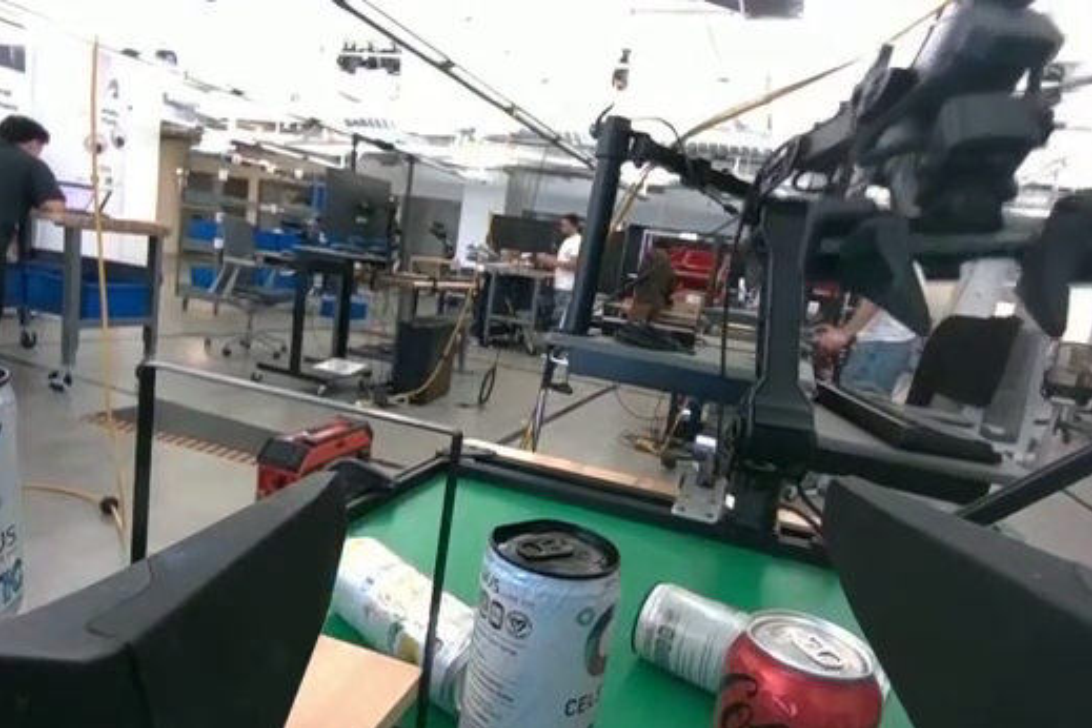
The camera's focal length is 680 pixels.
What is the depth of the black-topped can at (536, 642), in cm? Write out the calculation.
Real span ≈ 5.3 cm
Opposite edges: (474, 633), (607, 654)
Apparent span = √((607 - 474)² + (654 - 633)²) = 135 px
Distance from the camera = focal length × real span / apparent span = 680 × 5.3 / 135 = 26.7 cm
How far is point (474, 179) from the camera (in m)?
5.388
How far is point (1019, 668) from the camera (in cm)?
7.1
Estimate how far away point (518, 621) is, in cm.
25.5
